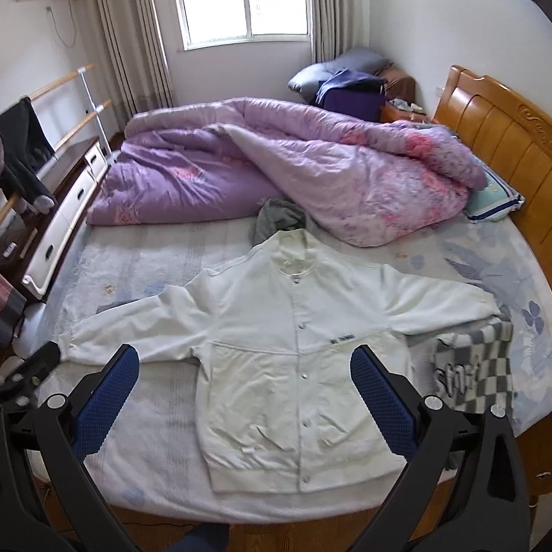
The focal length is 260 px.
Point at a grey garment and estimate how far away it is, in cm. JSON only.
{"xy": [277, 215], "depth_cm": 79.3}
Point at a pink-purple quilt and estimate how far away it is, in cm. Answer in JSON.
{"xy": [372, 183], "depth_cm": 75.0}
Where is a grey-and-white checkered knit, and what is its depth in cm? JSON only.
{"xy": [461, 353], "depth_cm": 41.5}
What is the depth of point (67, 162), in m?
1.585
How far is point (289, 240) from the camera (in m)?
0.766
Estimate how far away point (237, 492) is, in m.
0.412
